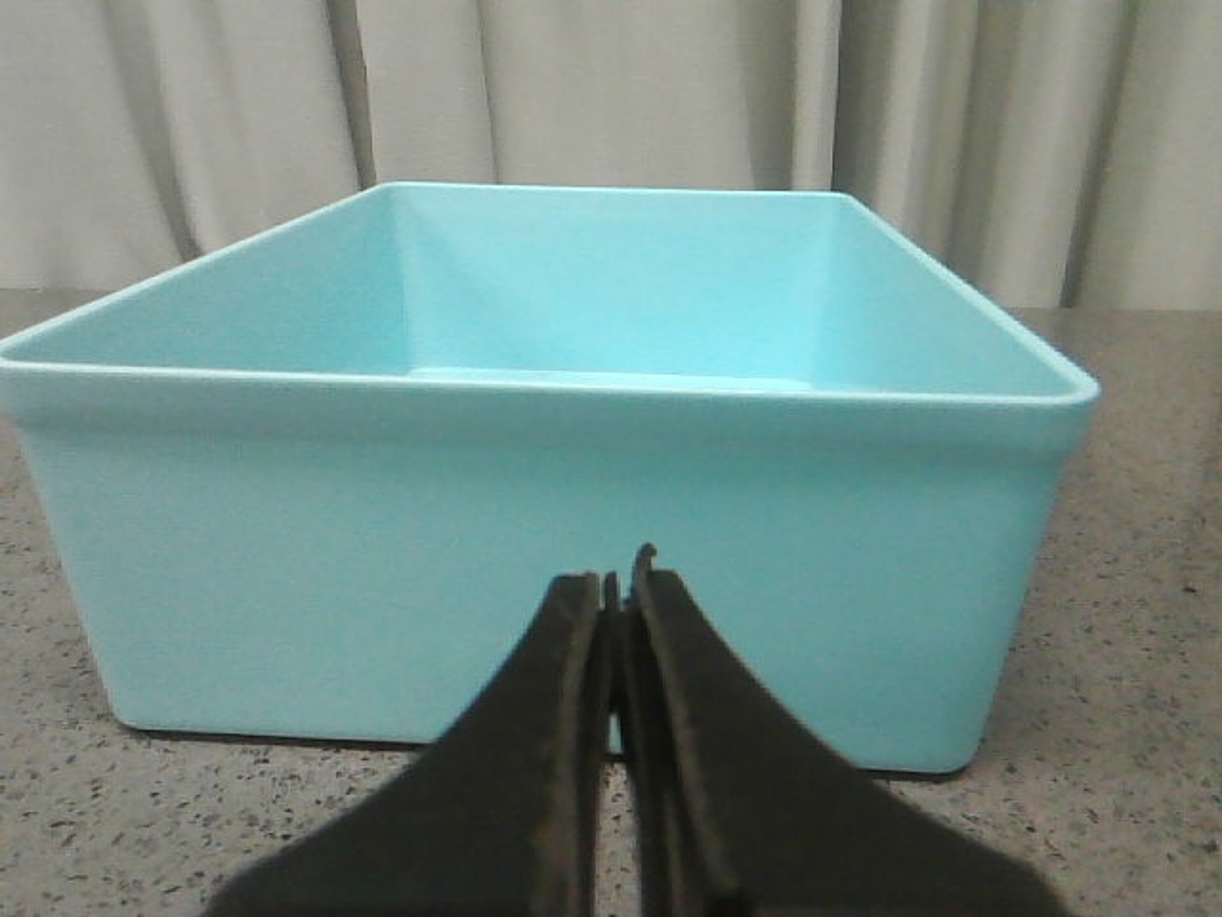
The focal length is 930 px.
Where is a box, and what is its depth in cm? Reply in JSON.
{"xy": [325, 449], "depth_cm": 20.0}
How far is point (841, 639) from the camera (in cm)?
21.4
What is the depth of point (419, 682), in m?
0.227
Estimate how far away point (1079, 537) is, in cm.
34.9
